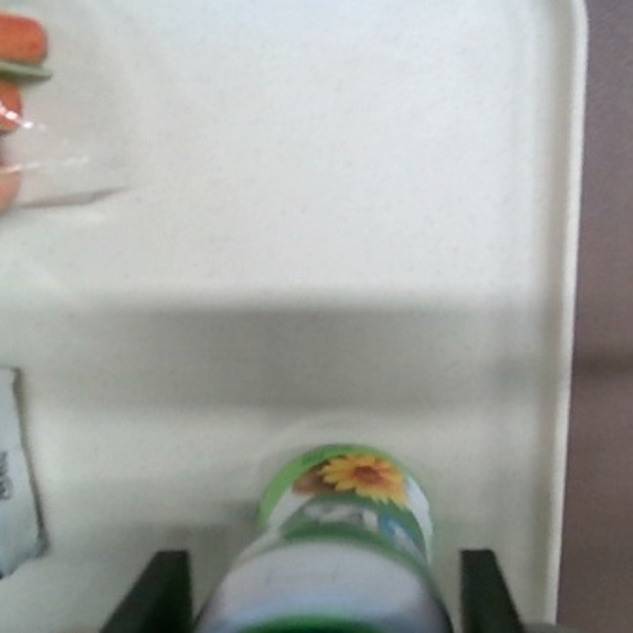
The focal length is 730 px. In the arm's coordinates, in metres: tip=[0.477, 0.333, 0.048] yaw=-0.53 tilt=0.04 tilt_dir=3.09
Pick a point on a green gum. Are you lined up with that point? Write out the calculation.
Green gum: pixel (330, 626)
Spot straight below the gripper: (330, 576)
Offset right in the picture ≈ 0.004 m
Offset up in the picture ≈ 0.006 m, ignoring height (the point only appears below the landing spot because of the viewpoint)
Picture right, in the arm's axes = (cos(yaw), sin(yaw)) = (cos(-0.53), sin(-0.53)) = (0.863, -0.506)
Picture up, in the arm's axes = (-sin(yaw), cos(yaw)) = (0.506, 0.863)
Move = offset right * picture right + offset up * picture up = 0.004 * (0.863, -0.506) + 0.006 * (0.506, 0.863) = (0.006, 0.003) m
Target = tip + move = (0.477, 0.333) + (0.006, 0.003) = (0.483, 0.336) m
Length of the move = sqrt(0.006^2 + 0.003^2) = 0.007 m
Lined up (within 0.02 m)? 0.007 < 0.02, so yes
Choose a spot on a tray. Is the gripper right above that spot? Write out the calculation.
Tray: pixel (330, 157)
Spot straight below the gripper: (330, 576)
Offset right in the picture ≈ -0.003 m
Offset up in the picture ≈ 0.092 m
Picture right, in the arm's axes = (cos(yaw), sin(yaw)) = (cos(-0.53), sin(-0.53)) = (0.863, -0.506)
Picture up, in the arm's axes = (-sin(yaw), cos(yaw)) = (0.506, 0.863)
Move = offset right * picture right + offset up * picture up = -0.003 * (0.863, -0.506) + 0.092 * (0.506, 0.863) = (0.044, 0.081) m
Target = tip + move = (0.477, 0.333) + (0.044, 0.081) = (0.521, 0.414) m
Length of the move = sqrt(0.044^2 + 0.081^2) = 0.092 m
Lined up (within 0.02 m)? 0.092 >= 0.02, so no
